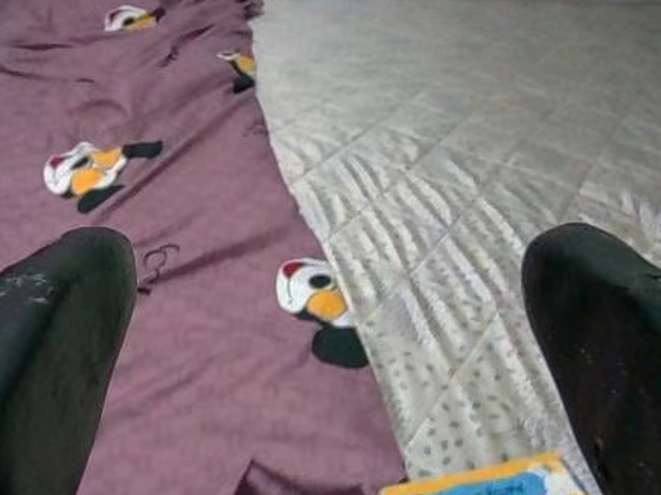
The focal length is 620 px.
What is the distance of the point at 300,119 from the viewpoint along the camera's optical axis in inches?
33.15

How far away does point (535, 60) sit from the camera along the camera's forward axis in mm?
1120

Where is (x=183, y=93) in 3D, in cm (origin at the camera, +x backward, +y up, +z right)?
(-79.6, 20.2, -19.4)

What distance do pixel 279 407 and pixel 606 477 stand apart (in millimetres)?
390

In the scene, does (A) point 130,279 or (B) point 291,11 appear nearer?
(A) point 130,279

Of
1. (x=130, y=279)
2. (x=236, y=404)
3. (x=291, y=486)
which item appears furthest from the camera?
(x=236, y=404)

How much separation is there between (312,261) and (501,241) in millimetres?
220

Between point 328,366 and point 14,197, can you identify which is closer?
point 328,366

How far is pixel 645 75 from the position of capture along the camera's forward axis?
1.125 meters

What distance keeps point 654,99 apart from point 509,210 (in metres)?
0.496

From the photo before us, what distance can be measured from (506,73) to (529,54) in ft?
0.432

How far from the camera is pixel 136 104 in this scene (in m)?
0.755

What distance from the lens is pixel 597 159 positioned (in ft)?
2.797

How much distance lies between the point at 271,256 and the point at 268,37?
0.612 meters

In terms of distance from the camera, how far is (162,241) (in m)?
0.576

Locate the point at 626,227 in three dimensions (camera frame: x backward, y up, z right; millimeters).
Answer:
(-731, 24, 339)

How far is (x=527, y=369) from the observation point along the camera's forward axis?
0.543 meters

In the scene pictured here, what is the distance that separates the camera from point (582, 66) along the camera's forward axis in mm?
1126

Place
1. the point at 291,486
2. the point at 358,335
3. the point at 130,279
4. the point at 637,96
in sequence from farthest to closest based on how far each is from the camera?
1. the point at 637,96
2. the point at 358,335
3. the point at 291,486
4. the point at 130,279

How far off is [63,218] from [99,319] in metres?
0.571

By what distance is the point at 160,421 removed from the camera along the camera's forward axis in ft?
1.425

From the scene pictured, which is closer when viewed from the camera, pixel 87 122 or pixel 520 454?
pixel 520 454

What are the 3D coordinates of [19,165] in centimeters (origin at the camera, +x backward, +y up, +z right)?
(-65.9, 9.1, -34.4)
